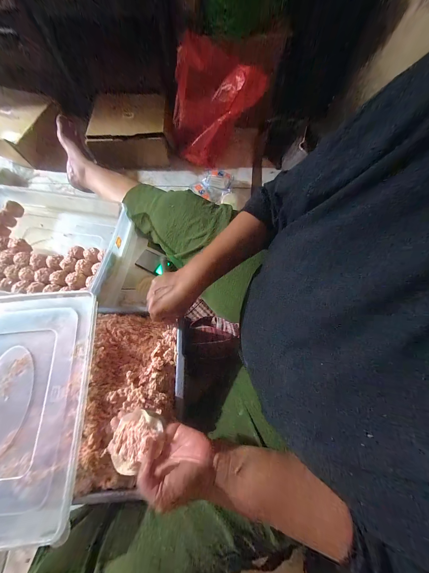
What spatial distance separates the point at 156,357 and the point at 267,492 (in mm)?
251

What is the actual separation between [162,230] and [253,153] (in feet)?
1.697

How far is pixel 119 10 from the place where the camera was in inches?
19.65

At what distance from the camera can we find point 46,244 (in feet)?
1.692

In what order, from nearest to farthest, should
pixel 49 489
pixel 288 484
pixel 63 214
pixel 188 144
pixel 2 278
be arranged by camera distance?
pixel 288 484 → pixel 49 489 → pixel 2 278 → pixel 63 214 → pixel 188 144

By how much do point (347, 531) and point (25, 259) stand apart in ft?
2.417

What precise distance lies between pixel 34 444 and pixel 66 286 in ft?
0.954

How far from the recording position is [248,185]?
72.1cm

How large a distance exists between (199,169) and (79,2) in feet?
1.659

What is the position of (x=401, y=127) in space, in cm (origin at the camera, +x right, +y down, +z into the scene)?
(17.0, -14.5, 17.1)

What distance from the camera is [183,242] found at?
478 millimetres

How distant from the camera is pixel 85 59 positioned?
67.0 centimetres

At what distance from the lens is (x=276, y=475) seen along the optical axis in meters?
0.244

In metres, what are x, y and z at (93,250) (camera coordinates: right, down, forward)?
(-0.301, -0.089, 0.469)

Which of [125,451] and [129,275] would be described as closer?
[125,451]

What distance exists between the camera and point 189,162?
75.7cm

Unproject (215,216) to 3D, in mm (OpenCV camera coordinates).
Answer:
(3, -169, 456)

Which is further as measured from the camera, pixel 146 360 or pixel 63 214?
pixel 63 214

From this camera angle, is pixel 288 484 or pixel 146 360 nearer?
pixel 288 484

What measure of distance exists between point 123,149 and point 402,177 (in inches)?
30.21

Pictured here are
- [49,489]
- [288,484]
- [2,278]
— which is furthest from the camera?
[2,278]

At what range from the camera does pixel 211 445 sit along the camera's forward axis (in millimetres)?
251

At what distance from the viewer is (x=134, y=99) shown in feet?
2.588
